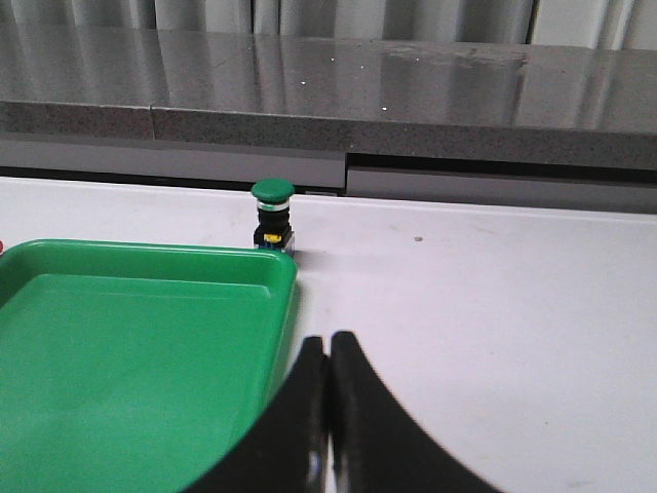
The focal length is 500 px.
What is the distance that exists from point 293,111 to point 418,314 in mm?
286

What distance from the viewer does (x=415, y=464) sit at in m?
0.066

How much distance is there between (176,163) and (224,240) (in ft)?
0.530

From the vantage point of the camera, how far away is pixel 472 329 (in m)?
0.400

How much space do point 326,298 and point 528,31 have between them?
3.123 feet

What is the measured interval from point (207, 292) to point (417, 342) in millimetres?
181

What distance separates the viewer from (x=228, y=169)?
0.616 meters

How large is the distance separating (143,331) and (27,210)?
27.5 cm

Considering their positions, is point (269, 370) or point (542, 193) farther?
point (542, 193)

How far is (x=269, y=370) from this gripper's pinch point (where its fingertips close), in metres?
0.217

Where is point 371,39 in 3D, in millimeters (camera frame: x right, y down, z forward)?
(94, -398, 1038)

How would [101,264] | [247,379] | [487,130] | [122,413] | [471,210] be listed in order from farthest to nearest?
[471,210] → [487,130] → [101,264] → [247,379] → [122,413]

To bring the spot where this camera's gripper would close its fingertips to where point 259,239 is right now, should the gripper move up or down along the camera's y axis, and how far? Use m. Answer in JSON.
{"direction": "up", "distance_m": 0.027}

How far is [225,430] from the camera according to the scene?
31.0 centimetres

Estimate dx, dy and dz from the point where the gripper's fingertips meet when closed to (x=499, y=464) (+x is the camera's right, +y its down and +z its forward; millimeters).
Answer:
(98, 101, 179)

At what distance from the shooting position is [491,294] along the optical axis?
442mm

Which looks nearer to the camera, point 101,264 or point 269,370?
point 269,370

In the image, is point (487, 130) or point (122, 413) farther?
point (487, 130)

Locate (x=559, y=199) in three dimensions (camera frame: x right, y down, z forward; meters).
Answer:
(0.273, -0.041, 0.591)

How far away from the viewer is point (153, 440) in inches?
11.92

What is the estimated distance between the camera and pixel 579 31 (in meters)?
1.066

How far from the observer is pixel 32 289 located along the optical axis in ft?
1.415

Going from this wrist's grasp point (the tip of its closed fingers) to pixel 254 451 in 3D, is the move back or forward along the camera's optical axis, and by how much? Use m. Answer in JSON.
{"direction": "back", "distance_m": 0.046}

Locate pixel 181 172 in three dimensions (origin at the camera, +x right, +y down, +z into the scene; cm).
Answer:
(-17.7, -7.7, 62.4)

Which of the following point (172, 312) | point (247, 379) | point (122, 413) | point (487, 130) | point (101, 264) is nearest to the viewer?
point (122, 413)

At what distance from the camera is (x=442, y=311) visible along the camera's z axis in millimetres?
419

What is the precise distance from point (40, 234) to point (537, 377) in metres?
0.476
